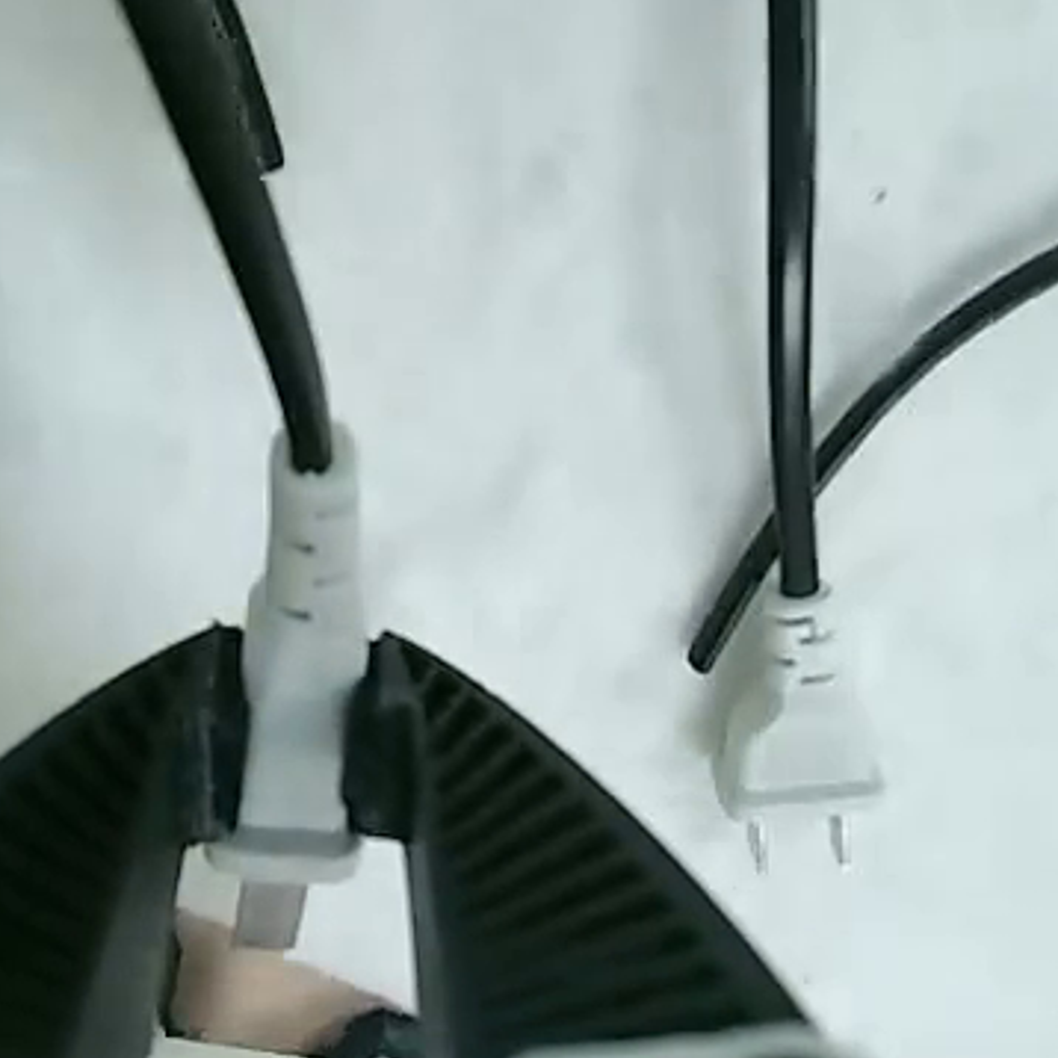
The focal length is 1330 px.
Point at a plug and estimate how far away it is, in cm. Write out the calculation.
Pixel: (799, 755)
Endpoints: (723, 752), (864, 717)
Size in the image = √((864 − 723)² + (752 − 717)²) = 145 px
Physical size ≈ 2.0 cm
Depth = focal length × physical size ÷ size in the image = 1330 × 2.0 ÷ 145 = 18.3 cm
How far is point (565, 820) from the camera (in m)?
0.10
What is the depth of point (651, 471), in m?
0.18
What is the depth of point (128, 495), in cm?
18.6
